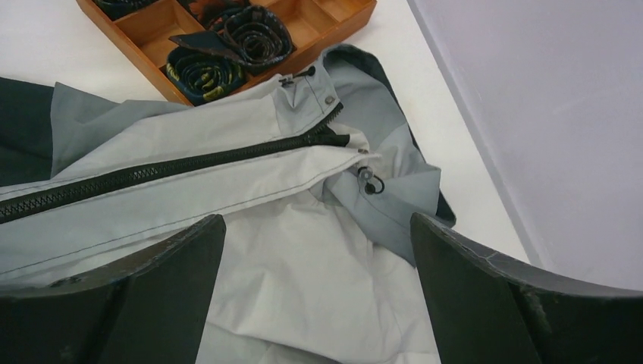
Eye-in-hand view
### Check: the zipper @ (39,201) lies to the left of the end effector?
yes

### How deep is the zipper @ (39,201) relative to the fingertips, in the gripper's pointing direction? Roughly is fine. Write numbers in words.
six centimetres

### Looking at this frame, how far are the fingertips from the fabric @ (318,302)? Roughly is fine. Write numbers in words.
nineteen centimetres

